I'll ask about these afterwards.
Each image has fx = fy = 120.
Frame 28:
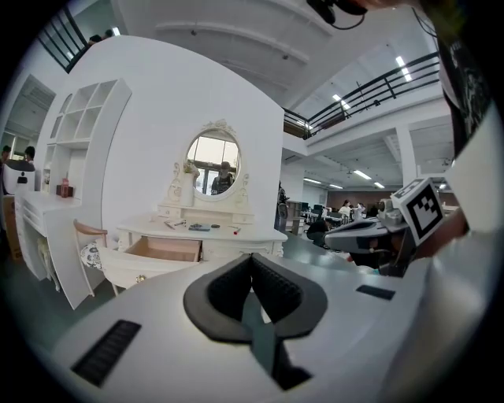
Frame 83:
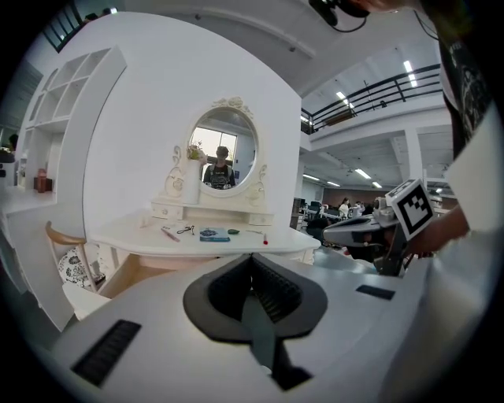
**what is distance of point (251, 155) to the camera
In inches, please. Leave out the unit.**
32.7

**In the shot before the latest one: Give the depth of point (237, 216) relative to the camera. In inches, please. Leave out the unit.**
35.3

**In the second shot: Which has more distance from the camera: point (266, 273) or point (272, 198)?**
point (272, 198)

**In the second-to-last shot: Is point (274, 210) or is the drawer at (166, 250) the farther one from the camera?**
point (274, 210)

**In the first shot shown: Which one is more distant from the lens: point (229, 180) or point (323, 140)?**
point (323, 140)

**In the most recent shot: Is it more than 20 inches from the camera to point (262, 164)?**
yep

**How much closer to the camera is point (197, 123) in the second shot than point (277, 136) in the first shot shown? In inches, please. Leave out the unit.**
20.0

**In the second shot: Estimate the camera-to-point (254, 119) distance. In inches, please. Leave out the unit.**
30.3

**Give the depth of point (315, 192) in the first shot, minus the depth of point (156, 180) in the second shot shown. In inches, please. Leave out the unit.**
193.0

